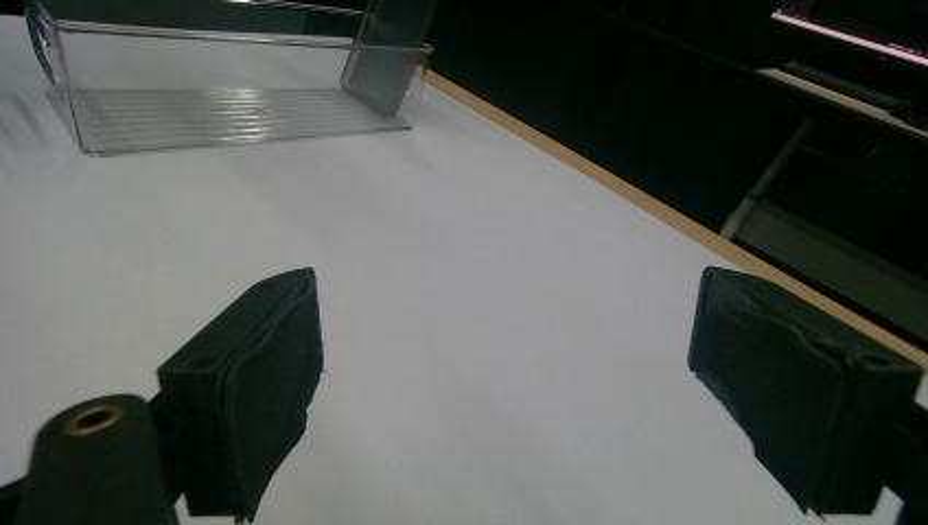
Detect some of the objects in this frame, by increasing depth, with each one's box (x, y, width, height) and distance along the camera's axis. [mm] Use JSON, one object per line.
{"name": "clear plastic bin", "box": [26, 0, 405, 155], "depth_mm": 273}
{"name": "black keyboard", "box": [781, 61, 127, 51], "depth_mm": 1119}

